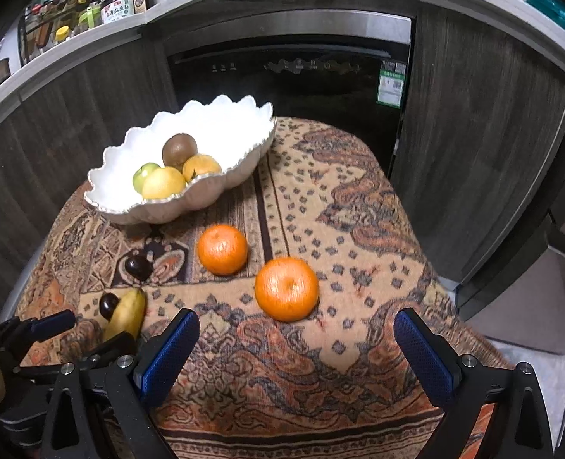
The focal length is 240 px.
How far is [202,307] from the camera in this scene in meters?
0.20

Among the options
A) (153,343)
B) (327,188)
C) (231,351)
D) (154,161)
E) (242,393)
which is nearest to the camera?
(153,343)

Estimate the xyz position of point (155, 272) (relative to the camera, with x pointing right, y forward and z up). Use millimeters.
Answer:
(-135, 225, -44)

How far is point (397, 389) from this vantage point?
0.13 m

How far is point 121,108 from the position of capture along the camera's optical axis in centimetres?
46.8

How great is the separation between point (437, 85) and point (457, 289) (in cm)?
63.5

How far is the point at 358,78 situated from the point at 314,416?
18.75 inches

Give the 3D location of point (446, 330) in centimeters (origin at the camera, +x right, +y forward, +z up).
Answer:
(13.4, 15.0, -8.3)

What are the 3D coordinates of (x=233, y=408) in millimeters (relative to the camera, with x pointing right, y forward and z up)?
(-38, 134, -127)

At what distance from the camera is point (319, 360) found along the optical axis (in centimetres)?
15.5

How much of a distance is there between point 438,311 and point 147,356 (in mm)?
206

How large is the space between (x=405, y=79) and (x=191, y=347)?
0.46 metres

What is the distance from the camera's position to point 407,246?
21.4 centimetres

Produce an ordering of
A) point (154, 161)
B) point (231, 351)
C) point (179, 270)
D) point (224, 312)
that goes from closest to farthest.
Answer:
point (231, 351) < point (224, 312) < point (179, 270) < point (154, 161)

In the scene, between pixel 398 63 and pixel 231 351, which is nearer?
pixel 231 351

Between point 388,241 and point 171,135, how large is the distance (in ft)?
1.27

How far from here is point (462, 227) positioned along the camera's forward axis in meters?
0.45

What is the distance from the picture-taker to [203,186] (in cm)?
21.4

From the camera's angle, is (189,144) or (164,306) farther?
(189,144)

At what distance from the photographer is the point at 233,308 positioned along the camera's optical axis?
0.628 feet

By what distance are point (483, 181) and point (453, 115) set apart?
15.4 centimetres

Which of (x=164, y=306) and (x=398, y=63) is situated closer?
(x=164, y=306)

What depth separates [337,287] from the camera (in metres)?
0.19
